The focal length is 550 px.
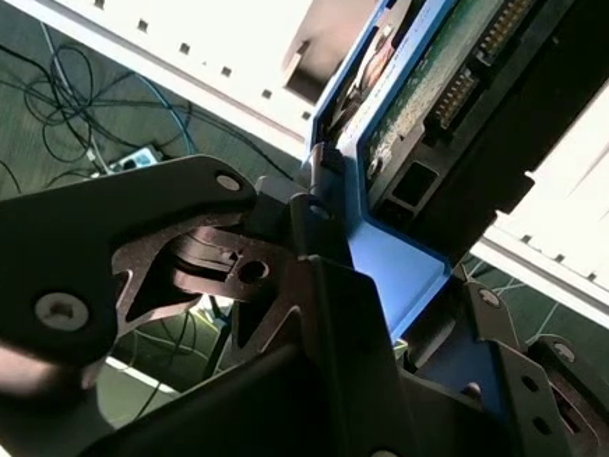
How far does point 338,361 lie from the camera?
8.0cm

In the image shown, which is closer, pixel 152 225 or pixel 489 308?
pixel 152 225

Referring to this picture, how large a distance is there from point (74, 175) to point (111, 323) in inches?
64.25

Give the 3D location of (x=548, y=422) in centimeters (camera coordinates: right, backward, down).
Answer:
(4.1, -8.9, 3.2)

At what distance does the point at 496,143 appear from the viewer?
0.374 ft

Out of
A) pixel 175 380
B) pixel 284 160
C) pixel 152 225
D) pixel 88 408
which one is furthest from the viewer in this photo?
pixel 175 380

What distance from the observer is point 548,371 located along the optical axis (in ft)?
0.379

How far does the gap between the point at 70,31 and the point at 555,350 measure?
1.628ft

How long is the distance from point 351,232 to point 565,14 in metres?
0.062

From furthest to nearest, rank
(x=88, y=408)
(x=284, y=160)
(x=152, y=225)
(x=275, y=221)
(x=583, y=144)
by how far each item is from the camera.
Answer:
(x=284, y=160) → (x=583, y=144) → (x=275, y=221) → (x=152, y=225) → (x=88, y=408)

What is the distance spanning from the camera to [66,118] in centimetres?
149.6

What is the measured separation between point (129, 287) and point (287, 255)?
0.109 feet

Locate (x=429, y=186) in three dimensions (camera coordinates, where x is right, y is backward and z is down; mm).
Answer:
(28, -122, -9)

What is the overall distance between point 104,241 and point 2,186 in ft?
5.767

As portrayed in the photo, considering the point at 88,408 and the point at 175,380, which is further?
the point at 175,380

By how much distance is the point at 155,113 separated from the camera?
1.457 m

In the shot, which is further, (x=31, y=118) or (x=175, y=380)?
(x=175, y=380)

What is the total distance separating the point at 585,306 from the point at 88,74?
1303 millimetres

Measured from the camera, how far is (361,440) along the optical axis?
7.0cm

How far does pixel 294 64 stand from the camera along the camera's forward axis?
1.430 ft

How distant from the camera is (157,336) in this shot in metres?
1.789

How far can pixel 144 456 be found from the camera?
61 millimetres

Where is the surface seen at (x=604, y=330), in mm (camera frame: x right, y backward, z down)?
(862, -1538, 293)
